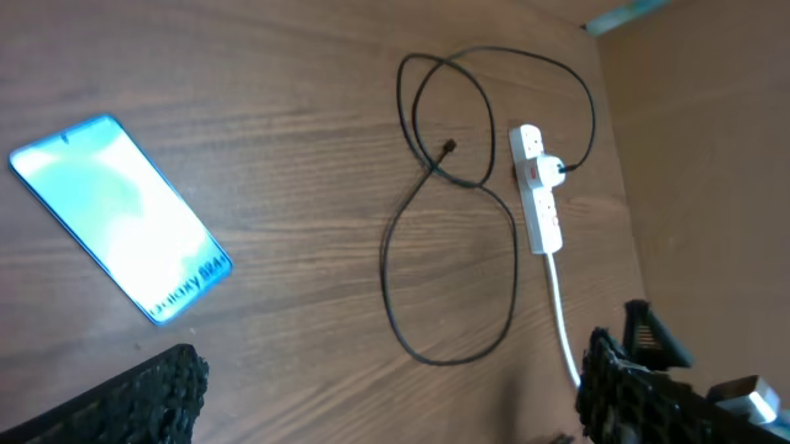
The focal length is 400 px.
Is the gripper going to be short of the phone seen at (124,216) even after moving 30 cm in the direction it points? Reply YES or NO.
Answer:
NO
Test item: indicate whether the phone seen at (124,216) is located left or right of the gripper.
Answer:
left
